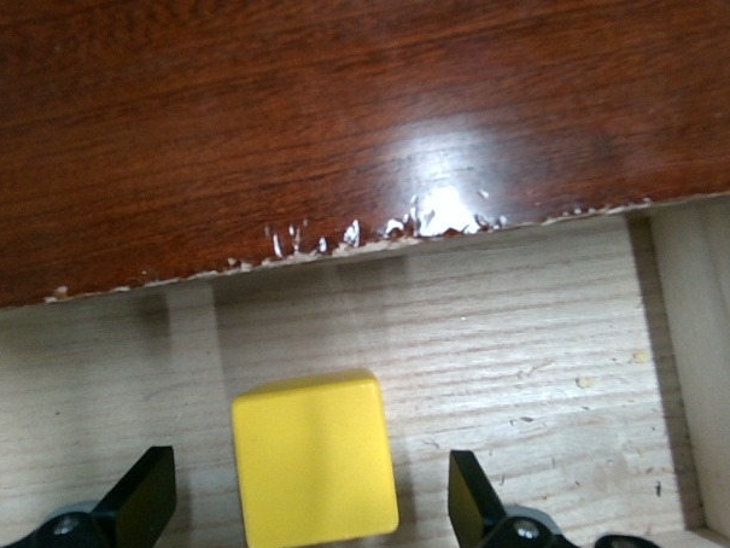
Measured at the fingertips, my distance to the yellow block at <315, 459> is 1.6 cm.
